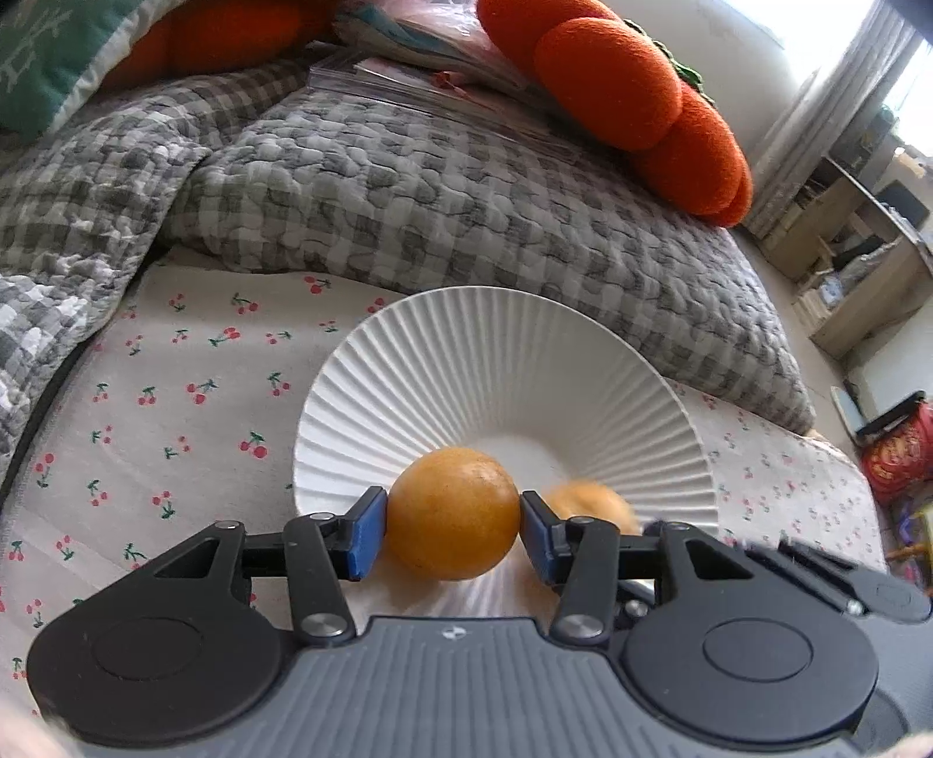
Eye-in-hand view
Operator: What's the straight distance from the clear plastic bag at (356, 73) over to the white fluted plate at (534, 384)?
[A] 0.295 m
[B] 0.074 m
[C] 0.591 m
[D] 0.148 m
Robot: [A] 0.295 m
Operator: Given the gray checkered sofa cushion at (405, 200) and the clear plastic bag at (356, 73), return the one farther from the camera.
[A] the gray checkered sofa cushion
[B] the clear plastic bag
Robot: [B] the clear plastic bag
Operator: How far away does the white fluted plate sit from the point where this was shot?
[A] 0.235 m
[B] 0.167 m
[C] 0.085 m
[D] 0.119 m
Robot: [A] 0.235 m
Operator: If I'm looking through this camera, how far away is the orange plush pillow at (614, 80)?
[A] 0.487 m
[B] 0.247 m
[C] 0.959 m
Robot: [B] 0.247 m
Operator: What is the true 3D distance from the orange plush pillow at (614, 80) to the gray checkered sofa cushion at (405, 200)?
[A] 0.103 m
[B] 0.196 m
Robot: [B] 0.196 m
